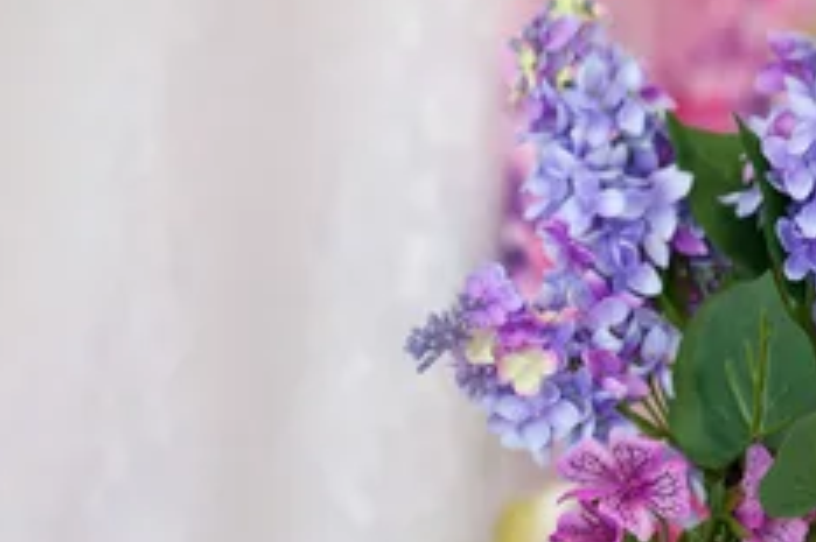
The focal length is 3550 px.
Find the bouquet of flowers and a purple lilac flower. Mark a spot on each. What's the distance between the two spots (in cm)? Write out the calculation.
Bouquet of flowers: pixel (786, 312), depth: about 148.1 cm
Purple lilac flower: pixel (579, 246), depth: about 154.0 cm
Offset in the image plane: about 8.8 cm
Depth offset = 154.0 - 148.1 = 5.9 cm
Total distance = sqrt(offset in the image plane^2 + depth offset^2) = sqrt(8.8^2 + 5.9^2) = 10.6 cm
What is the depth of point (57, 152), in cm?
203.6
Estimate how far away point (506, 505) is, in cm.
200.5
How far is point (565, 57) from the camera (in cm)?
153.7
